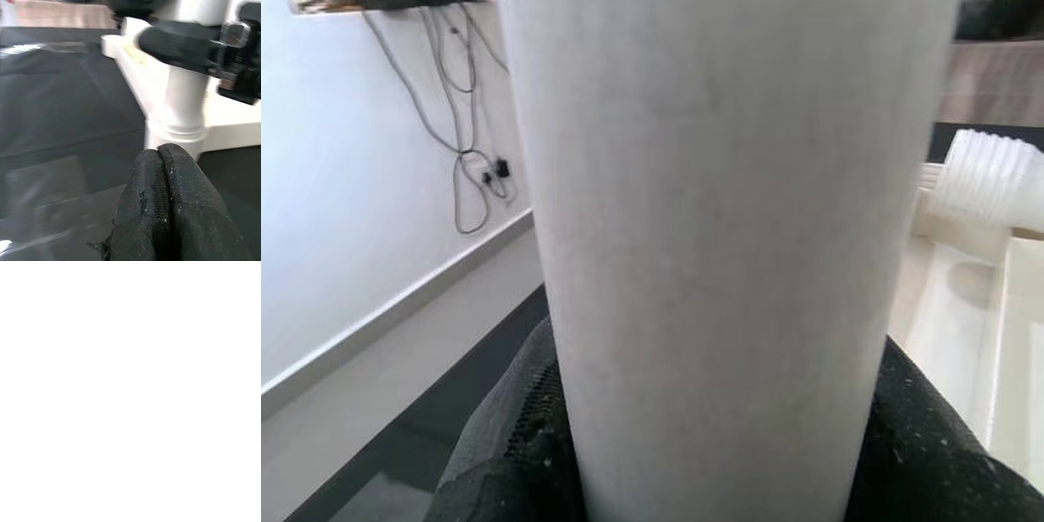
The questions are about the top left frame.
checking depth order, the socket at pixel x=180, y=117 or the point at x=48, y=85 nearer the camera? The socket at pixel x=180, y=117.
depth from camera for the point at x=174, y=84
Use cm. 15.7 cm.
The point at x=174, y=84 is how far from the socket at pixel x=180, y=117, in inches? 1.1 in.
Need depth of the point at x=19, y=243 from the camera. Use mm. 148 mm.
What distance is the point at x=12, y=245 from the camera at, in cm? 14.6 cm.
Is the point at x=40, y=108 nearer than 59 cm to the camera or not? Yes.
